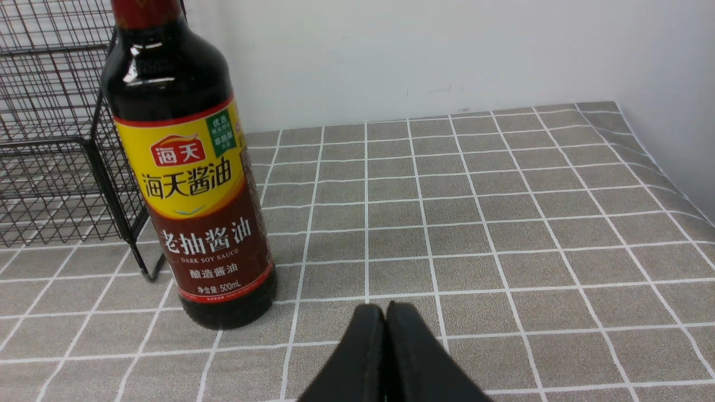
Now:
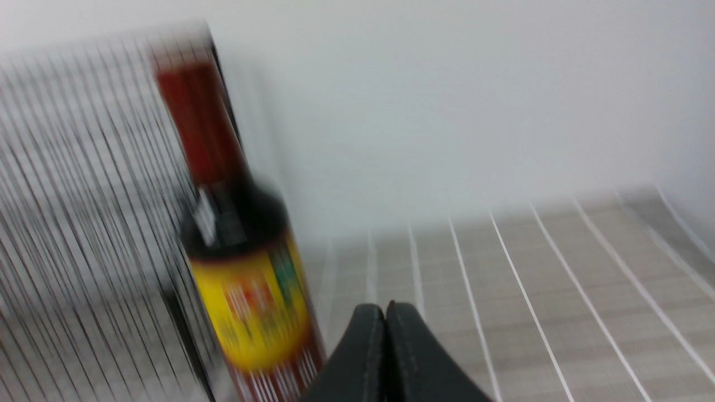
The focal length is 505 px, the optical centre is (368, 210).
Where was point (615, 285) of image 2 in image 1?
[565, 194]
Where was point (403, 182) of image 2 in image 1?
[361, 76]
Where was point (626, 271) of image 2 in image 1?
[577, 181]
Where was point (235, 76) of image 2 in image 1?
out of view
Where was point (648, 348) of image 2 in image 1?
[589, 254]
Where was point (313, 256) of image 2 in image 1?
[260, 145]
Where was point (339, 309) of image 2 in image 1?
[284, 200]
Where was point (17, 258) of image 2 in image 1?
out of view
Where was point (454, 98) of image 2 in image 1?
out of view
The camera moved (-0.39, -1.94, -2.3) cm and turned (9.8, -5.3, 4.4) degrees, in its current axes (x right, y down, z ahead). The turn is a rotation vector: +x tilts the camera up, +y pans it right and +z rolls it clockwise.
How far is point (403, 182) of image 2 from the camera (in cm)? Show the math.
Match in image 1: (361, 76)
Lens distortion: small
Without the rotation = (361, 76) rotated by (-9.8, 5.3, -4.4) degrees = (401, 164)
Shift in y = 164 - 182 = -18 px
Pixels from centre = 164 - 210 = -46 px
Depth = (focal length · move down - pixels from centre · move ahead) / shift = (505 · (-1.94) - (-46) · (-2.3)) / (-18) = (-979.7 - 105.8) / (-18) = -1085.5 / (-18) = 60.3 cm
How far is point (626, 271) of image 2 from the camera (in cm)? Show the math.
Match in image 1: (577, 181)
Lens distortion: small
Without the rotation = (577, 181) rotated by (-9.8, 5.3, -4.4) degrees = (635, 250)
Shift in y = 250 - 271 = -21 px
Pixels from centre = 250 - 210 = 40 px
Depth = (focal length · move down - pixels from centre · move ahead) / shift = (505 · (-1.94) - 40 · (-2.3)) / (-21) = (-979.7 - (-92)) / (-21) = -887.7 / (-21) = 42.3 cm
